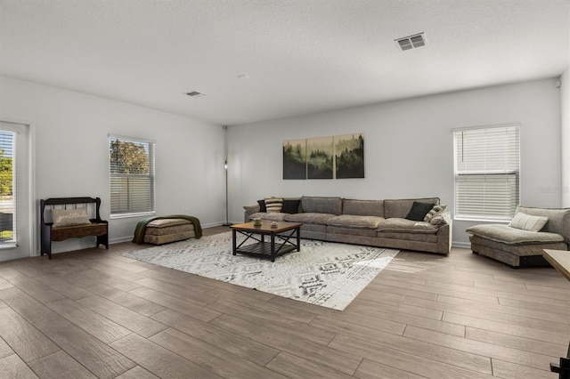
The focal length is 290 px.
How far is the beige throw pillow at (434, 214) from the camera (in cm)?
492.2
